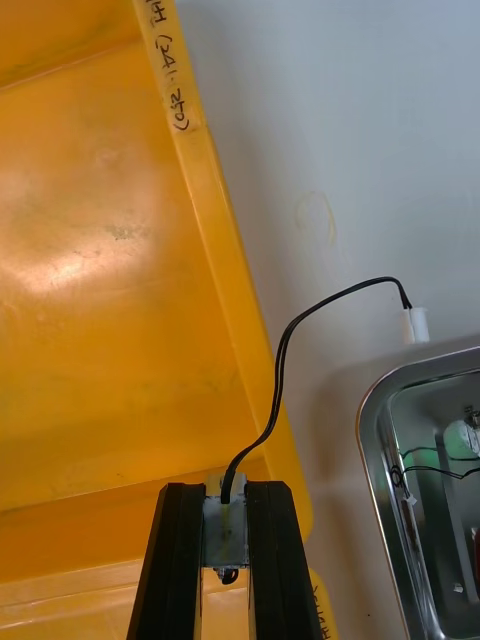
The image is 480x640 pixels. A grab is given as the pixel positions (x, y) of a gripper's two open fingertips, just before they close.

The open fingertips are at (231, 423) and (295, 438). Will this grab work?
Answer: Yes

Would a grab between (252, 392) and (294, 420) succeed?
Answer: Yes

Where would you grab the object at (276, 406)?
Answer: [[243, 405], [295, 424]]

